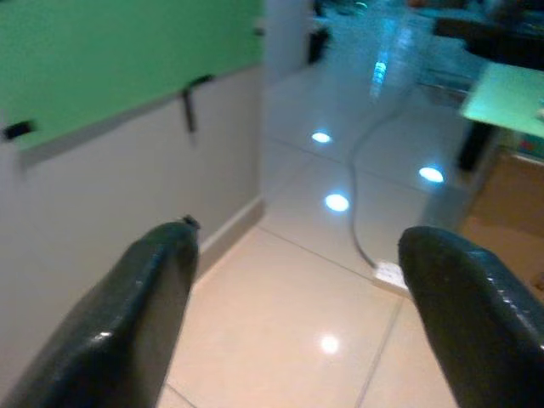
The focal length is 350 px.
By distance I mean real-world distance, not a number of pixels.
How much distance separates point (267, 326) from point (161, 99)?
0.60 metres

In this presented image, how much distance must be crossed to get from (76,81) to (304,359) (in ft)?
2.45

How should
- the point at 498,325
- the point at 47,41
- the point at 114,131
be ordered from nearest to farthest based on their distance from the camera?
1. the point at 498,325
2. the point at 47,41
3. the point at 114,131

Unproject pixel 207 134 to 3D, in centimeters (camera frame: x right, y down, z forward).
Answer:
(-15.9, -16.3, 81.3)

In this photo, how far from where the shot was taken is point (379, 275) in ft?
3.29

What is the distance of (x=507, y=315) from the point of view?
62mm

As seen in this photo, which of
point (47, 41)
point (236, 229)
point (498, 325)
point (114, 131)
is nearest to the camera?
point (498, 325)

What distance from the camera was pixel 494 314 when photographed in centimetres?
6.4

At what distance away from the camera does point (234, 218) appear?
105.6 centimetres

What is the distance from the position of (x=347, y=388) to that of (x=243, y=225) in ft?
1.77

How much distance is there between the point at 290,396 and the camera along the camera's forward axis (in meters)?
0.79

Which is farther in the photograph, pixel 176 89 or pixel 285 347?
pixel 285 347

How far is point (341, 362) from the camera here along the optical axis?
2.754 feet

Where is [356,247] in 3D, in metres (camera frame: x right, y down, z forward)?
(0.259, 0.139, 1.105)

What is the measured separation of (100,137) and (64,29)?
166 millimetres

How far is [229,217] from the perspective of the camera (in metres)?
1.04

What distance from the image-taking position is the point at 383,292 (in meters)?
0.97

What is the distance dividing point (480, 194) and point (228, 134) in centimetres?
59.8

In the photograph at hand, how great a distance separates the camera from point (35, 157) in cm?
48.4

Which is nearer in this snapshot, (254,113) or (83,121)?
(83,121)

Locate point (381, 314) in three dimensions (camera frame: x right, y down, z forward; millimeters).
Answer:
(283, 297, 925)

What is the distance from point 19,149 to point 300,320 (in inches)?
28.11

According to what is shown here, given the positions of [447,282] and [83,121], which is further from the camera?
[83,121]
